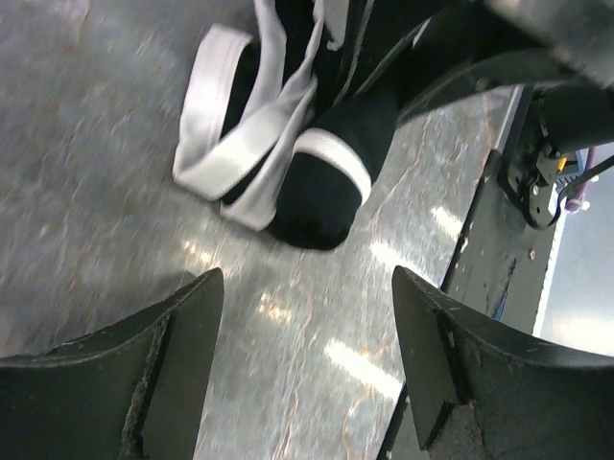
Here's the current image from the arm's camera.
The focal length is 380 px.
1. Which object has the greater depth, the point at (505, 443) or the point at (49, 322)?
point at (49, 322)
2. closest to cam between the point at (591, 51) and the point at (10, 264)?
point at (591, 51)
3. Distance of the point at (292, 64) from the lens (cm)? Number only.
18
